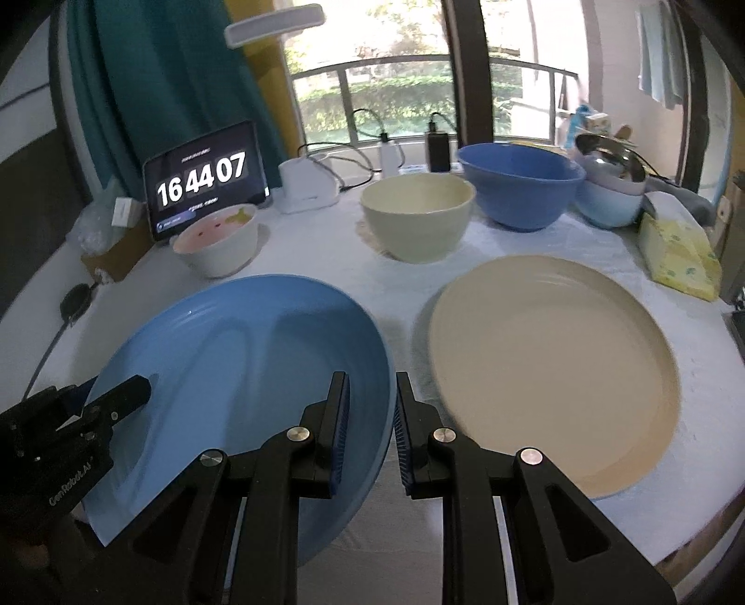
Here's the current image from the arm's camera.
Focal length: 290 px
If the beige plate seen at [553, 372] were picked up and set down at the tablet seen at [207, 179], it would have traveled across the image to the left.
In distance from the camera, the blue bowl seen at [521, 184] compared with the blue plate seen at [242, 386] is farther.
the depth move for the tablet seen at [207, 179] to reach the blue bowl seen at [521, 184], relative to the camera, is closer
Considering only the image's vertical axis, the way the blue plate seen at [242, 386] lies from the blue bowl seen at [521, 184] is down.
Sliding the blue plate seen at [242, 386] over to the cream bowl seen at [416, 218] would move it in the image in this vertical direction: up.
